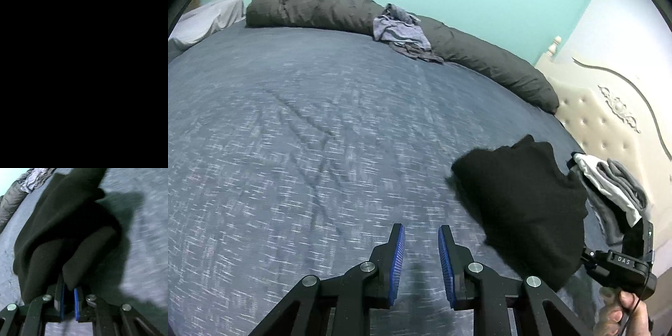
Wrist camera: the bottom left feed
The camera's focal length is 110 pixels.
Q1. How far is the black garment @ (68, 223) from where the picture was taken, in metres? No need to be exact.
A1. I'd estimate 0.11 metres.

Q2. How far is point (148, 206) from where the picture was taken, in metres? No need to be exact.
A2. I'd estimate 0.14 metres.

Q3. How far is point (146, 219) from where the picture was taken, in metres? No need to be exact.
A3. I'd estimate 0.14 metres.

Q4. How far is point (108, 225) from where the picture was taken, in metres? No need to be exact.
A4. I'd estimate 0.13 metres.

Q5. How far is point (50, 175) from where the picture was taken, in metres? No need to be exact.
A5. I'd estimate 0.60 metres.

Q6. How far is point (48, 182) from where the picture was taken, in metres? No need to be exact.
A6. I'd estimate 0.55 metres.

